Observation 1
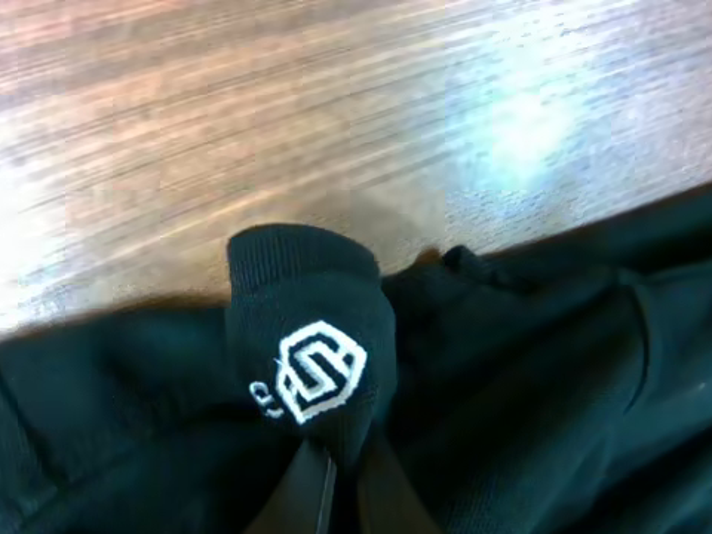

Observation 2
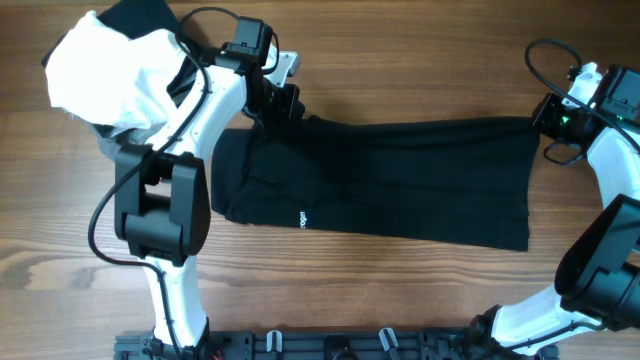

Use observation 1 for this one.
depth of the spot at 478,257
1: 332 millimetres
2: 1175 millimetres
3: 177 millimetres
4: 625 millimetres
3: 177 millimetres

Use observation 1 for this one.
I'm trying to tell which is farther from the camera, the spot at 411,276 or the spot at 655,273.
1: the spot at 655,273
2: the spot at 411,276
1: the spot at 655,273

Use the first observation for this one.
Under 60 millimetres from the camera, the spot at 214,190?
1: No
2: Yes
1: No

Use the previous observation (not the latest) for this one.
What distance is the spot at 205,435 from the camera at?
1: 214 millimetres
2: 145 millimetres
2: 145 millimetres

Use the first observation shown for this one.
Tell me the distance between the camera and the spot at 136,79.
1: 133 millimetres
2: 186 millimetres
1: 133 millimetres

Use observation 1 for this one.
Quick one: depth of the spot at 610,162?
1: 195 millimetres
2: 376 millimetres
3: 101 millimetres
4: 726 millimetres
1: 195 millimetres

